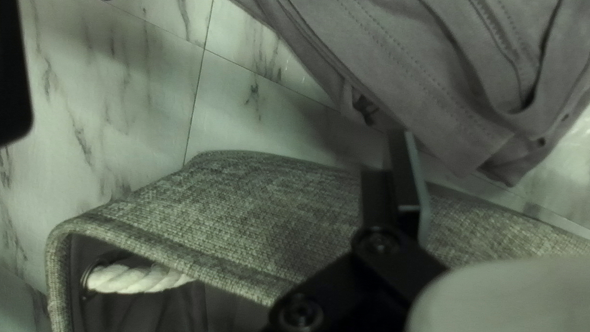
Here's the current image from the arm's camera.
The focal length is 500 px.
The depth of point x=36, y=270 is 0.498 metres.
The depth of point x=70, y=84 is 0.385 metres.
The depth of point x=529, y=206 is 0.253 metres.
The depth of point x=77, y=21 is 0.358 metres.
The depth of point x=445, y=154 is 0.235 metres.
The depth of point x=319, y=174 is 0.263 metres.
